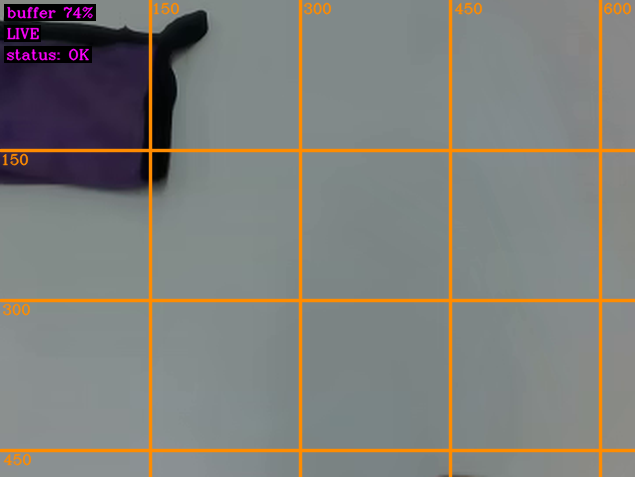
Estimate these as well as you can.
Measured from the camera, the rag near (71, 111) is 0.573 m away.
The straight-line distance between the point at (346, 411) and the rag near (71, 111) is 0.221 m.
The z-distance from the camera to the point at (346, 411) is 0.509 m.
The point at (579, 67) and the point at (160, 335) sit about 0.295 m from each other.
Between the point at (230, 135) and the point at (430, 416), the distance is 0.192 m.
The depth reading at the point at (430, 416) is 0.512 m.
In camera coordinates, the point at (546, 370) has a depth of 0.530 m.
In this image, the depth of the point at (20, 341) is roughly 0.515 m.
